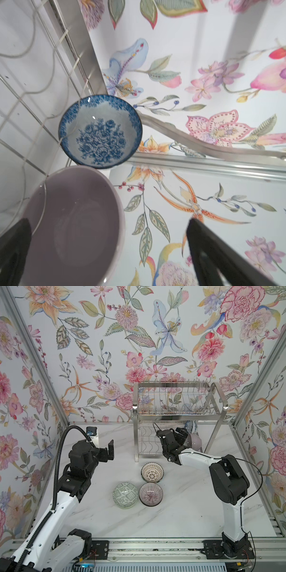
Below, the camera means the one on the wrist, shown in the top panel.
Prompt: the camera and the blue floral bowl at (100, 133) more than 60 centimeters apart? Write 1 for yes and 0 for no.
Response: 0

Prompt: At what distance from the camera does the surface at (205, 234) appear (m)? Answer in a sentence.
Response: From the lens, the surface at (205, 234) is about 0.089 meters away.

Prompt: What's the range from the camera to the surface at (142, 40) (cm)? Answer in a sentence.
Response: The depth of the surface at (142, 40) is 29.7 centimeters.

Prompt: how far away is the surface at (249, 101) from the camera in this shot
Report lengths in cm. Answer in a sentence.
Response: The camera is separated from the surface at (249, 101) by 39.5 centimeters.

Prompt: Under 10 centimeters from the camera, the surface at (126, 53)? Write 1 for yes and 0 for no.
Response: 0

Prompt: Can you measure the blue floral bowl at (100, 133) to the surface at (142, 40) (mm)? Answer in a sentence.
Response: Between the blue floral bowl at (100, 133) and the surface at (142, 40), the distance is 183 millimeters.

